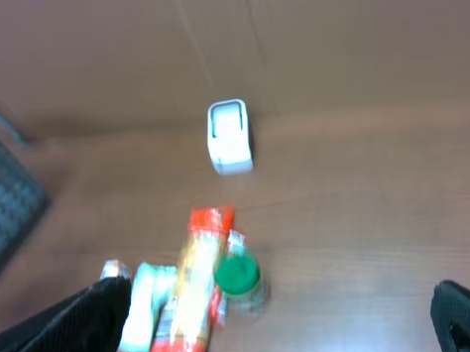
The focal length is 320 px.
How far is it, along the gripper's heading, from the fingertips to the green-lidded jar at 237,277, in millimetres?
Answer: 283
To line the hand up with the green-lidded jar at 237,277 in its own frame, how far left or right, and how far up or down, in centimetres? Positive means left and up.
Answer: +6, -25
